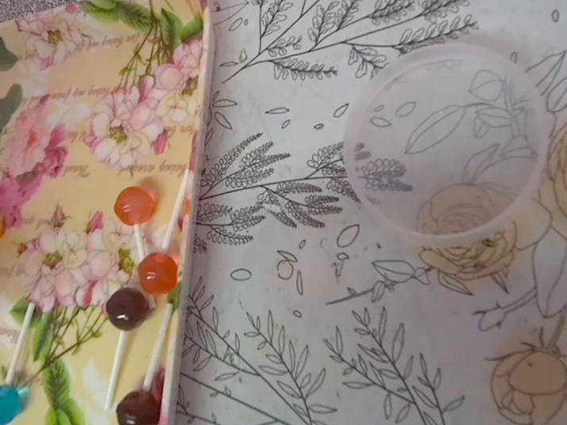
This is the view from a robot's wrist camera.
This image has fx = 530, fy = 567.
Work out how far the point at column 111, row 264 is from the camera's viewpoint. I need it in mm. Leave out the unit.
206
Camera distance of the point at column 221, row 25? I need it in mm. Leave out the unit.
214
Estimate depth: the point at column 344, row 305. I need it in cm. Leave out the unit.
17.1
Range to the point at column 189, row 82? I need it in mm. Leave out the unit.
211
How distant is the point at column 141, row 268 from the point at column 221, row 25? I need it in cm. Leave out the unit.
9.8
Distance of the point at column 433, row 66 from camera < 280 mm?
yes
